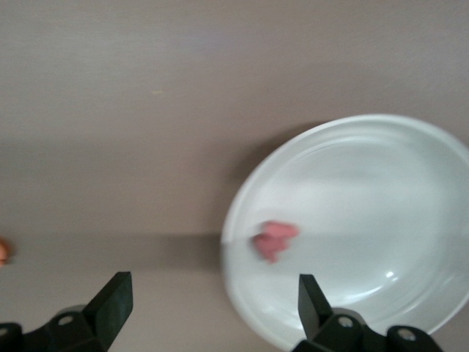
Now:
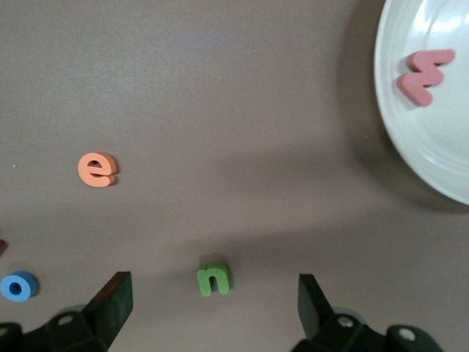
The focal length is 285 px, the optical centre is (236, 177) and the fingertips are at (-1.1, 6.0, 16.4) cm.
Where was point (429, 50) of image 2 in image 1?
[280, 221]
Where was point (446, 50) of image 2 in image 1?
[293, 224]
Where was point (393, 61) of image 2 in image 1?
[253, 223]
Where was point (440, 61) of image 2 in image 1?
[287, 232]
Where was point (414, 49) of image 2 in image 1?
[270, 217]
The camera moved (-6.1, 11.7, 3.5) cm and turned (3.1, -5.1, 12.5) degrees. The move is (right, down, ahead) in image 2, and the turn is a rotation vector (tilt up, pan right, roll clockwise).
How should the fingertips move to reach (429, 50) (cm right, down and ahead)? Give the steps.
Same point in image 1: (280, 221)
Lens distortion: small
With the camera's turn undone = (280, 221) rotated by (-3.1, 5.1, -12.5) degrees = (317, 224)
Shift in y = 224 − 50 = 174 px
Pixels from centre = 224 − 177 = 47 px
Depth = (focal length × move down − pixels from centre × move ahead) ÷ shift = (285 × 11.7 − 47 × 3.5) ÷ 174 = (3334.5 − 164.5) ÷ 174 = 3170 ÷ 174 = 18.2 cm
Right of the camera ≈ 12.5 cm
Down from the camera ≈ -8.2 cm
Offset = (right, down, depth) − fingertips = (12.5, -8.2, 18.2) − (-1.1, 6.0, 16.4) = (13.6, -14.2, 1.8) cm
Between the fingers? no
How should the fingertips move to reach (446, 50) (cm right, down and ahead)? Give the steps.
Same point in image 1: (293, 224)
Lens distortion: small
With the camera's turn undone = (293, 224) rotated by (-3.1, 5.1, -12.5) degrees = (331, 224)
Shift in y = 224 − 50 = 174 px
Pixels from centre = 224 − 177 = 47 px
Depth = (focal length × move down − pixels from centre × move ahead) ÷ shift = (285 × 11.7 − 47 × 3.5) ÷ 174 = (3334.5 − 164.5) ÷ 174 = 3170 ÷ 174 = 18.2 cm
Right of the camera ≈ 13.6 cm
Down from the camera ≈ -8.2 cm
Offset = (right, down, depth) − fingertips = (13.6, -8.2, 18.2) − (-1.1, 6.0, 16.4) = (14.7, -14.2, 1.8) cm
Between the fingers? no
